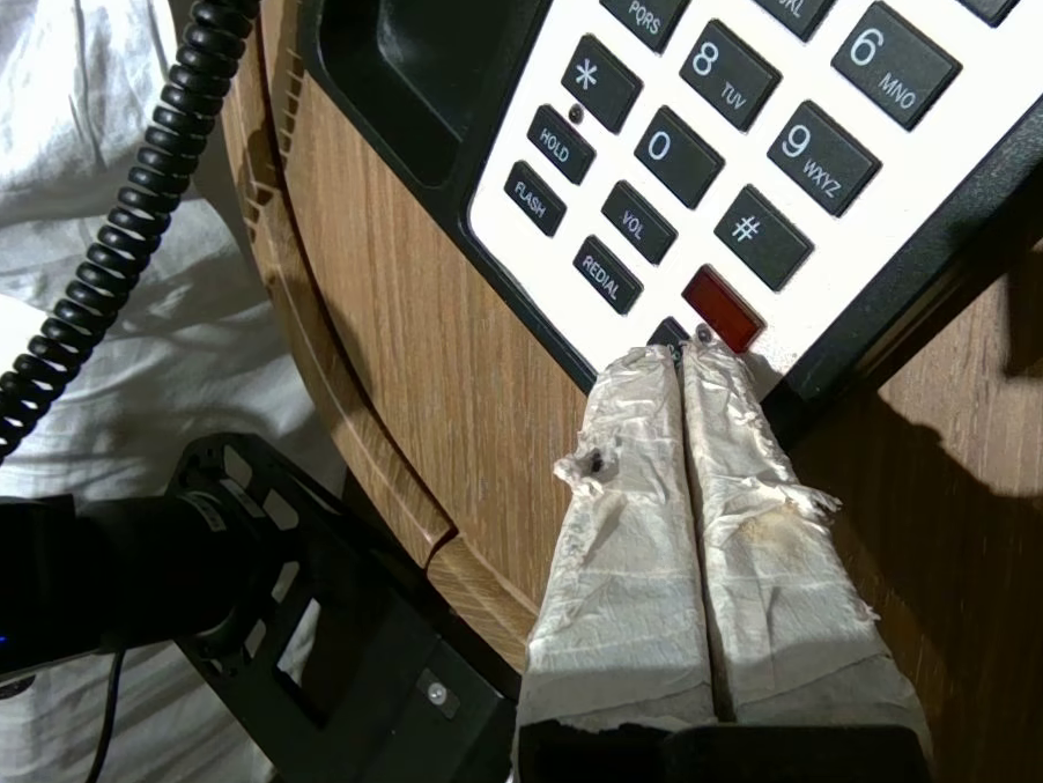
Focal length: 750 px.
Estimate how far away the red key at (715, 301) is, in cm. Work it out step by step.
Actual size: about 1.5 cm
Opposite edges: (692, 278), (753, 341)
Size in the image = sqrt((753 - 692)^2 + (341 - 278)^2) = 88 px
Depth = focal length * actual size / size in the image = 750 * 1.5 / 88 = 12.8 cm
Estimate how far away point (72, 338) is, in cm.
22.5
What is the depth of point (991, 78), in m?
0.092
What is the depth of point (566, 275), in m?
0.149
